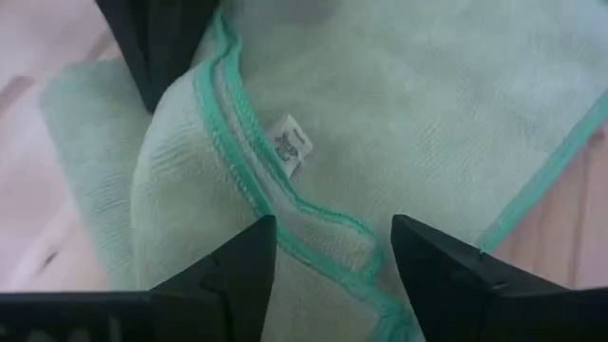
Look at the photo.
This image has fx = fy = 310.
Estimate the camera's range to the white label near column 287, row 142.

14.0 cm

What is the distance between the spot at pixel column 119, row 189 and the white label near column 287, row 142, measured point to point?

8.2 cm

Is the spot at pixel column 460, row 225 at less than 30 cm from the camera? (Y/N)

Y

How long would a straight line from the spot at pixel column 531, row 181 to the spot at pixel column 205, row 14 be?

16.6 cm

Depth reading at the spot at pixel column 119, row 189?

14.4 cm

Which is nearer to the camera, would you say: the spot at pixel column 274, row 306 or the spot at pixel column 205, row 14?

the spot at pixel column 274, row 306

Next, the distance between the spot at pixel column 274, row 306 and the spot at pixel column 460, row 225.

8.0 cm

